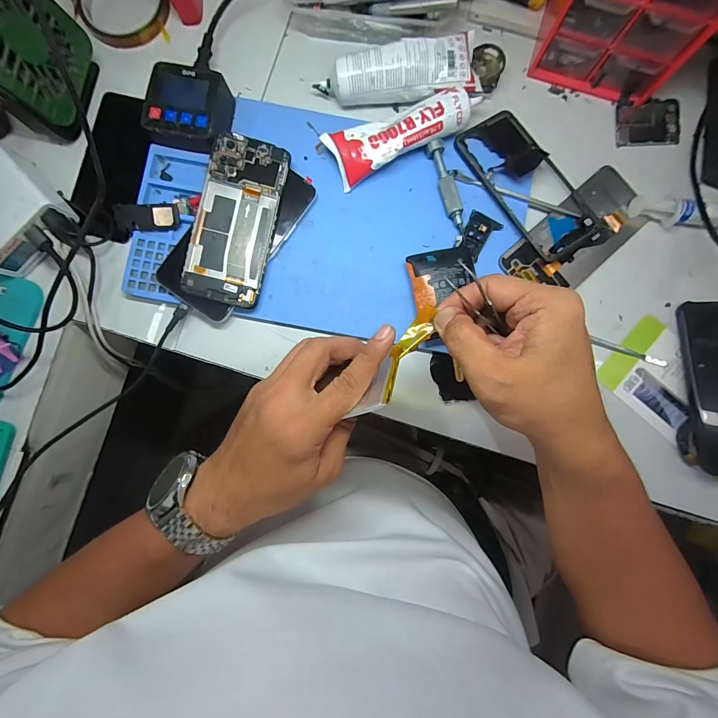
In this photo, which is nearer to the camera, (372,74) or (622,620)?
(622,620)

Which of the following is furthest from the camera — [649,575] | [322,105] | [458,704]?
[322,105]

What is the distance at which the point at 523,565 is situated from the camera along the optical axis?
46.5 cm

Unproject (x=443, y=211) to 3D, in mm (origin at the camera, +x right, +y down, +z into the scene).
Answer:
(85, -149, 352)

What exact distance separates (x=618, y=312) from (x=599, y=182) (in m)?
0.137

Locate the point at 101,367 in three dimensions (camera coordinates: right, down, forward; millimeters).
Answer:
(-303, 10, 411)

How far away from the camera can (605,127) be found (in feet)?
1.221

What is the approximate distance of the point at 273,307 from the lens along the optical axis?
0.347m

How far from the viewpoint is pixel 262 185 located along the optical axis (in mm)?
334

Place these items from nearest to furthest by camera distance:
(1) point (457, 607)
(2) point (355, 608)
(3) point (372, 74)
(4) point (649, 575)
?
(2) point (355, 608) < (4) point (649, 575) < (1) point (457, 607) < (3) point (372, 74)

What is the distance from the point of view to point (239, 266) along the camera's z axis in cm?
33.4

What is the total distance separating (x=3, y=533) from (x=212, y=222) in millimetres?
371

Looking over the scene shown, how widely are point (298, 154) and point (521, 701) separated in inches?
18.12

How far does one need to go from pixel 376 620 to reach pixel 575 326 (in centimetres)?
21.4

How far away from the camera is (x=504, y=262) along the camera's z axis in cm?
34.7

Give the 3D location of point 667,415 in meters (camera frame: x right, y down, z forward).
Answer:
(0.311, 0.056, 0.347)

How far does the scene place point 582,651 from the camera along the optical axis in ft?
0.897

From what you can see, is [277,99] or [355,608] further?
[277,99]

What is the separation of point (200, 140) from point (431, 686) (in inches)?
17.66

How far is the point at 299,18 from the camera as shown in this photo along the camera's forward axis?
1.228 feet

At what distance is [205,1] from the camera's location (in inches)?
15.23

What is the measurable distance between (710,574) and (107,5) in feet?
6.177
